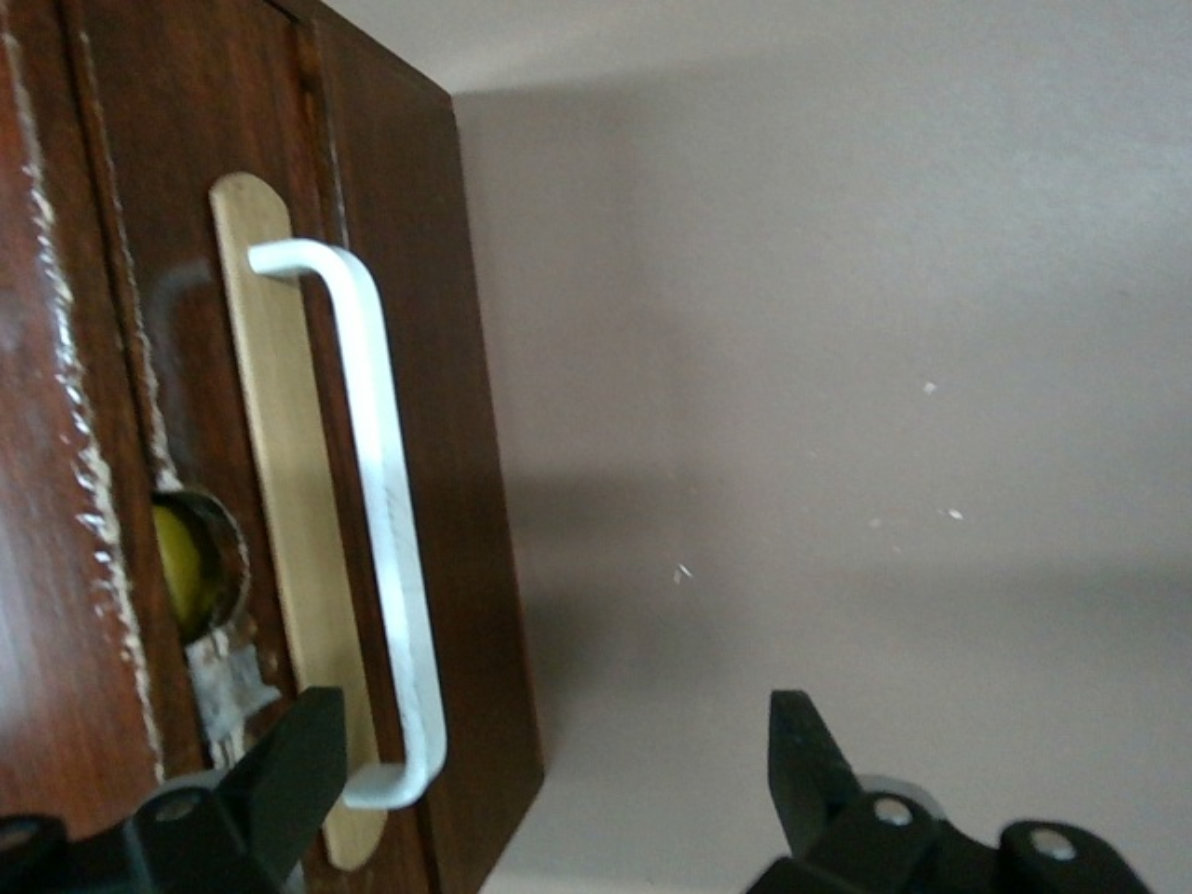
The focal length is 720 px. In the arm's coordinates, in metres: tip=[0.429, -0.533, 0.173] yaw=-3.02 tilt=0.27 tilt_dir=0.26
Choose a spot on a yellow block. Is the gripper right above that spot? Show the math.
Yellow block: at (181, 559)
Spot straight below the gripper: (682, 537)
Gap right in the picture: about -0.090 m
Gap up in the picture: about 0.037 m (measured parallel to the ground, though from here the point appears below the landing spot)
Picture right, in the arm's axes = (cos(yaw), sin(yaw)) = (cos(-3.02), sin(-3.02)) = (-0.993, -0.121)
Picture up, in the arm's axes = (-sin(yaw), cos(yaw)) = (0.121, -0.993)
Move = gap right * picture right + gap up * picture up = -0.090 * (-0.993, -0.121) + 0.037 * (0.121, -0.993) = (0.094, -0.026) m
New position = tip + move = (0.429, -0.533) + (0.094, -0.026) = (0.523, -0.559) m
Distance to move = sqrt(0.094^2 + (-0.026)^2) = 0.098 m
Lined up (within 0.02 m)? 0.098 >= 0.02, so no
